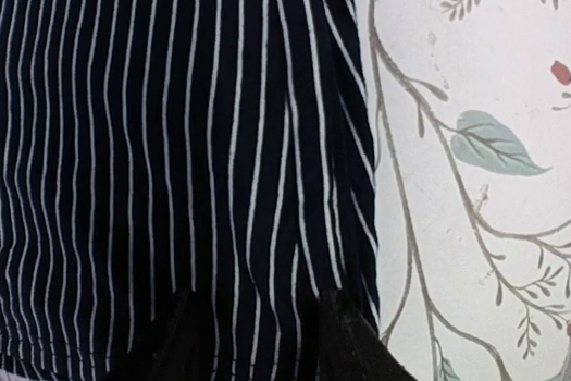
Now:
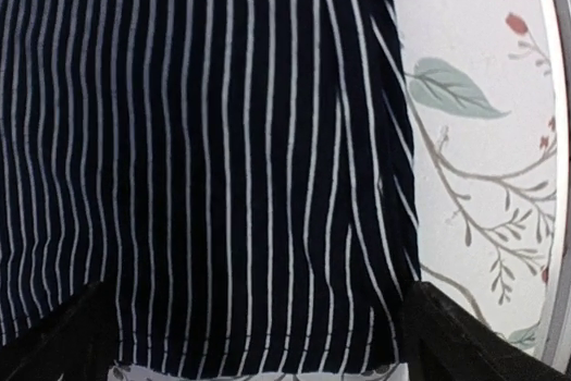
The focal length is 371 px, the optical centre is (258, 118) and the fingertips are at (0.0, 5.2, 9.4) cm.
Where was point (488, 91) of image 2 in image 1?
[530, 146]
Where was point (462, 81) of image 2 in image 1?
[505, 136]
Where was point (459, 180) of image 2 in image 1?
[495, 240]
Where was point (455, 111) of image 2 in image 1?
[496, 169]
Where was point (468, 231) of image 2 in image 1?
[499, 290]
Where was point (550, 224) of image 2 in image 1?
out of view
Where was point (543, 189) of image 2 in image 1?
out of view
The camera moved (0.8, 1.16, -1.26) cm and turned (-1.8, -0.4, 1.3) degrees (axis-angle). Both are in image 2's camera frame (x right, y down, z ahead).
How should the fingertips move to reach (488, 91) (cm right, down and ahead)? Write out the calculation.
In image 1: (530, 146)
Lens distortion: too large to triangulate
Depth by eye ~ 9.8 cm
Right of the camera ~ 7.0 cm
Down from the camera ~ -0.8 cm
Offset = (right, down, depth) - fingertips = (7.0, -0.8, 9.8) - (0.0, 5.2, 9.4) = (7.0, -6.0, 0.4) cm
Would the fingertips close on that exact spot? no
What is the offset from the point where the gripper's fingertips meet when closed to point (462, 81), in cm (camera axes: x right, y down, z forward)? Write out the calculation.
In image 1: (505, 136)
Lens distortion: too large to triangulate
Depth by eye ~ 9.9 cm
Right of the camera ~ 6.1 cm
Down from the camera ~ -1.1 cm
Offset = (right, down, depth) - fingertips = (6.1, -1.1, 9.9) - (0.0, 5.2, 9.4) = (6.1, -6.3, 0.5) cm
Would the fingertips close on that exact spot? no
